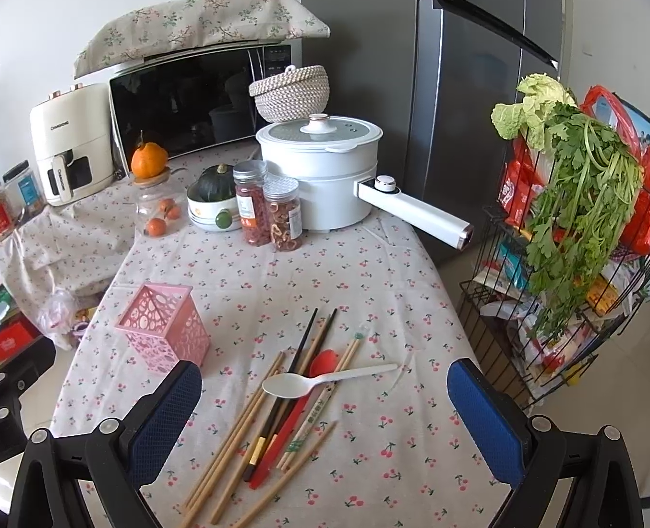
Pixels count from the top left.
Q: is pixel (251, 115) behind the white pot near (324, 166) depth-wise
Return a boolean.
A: True
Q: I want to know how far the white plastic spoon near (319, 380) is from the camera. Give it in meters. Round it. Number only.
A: 0.31
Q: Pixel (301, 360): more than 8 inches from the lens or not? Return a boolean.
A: True
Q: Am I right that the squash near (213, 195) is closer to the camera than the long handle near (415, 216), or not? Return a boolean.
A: False
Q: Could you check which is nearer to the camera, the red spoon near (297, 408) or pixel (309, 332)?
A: red spoon near (297, 408)
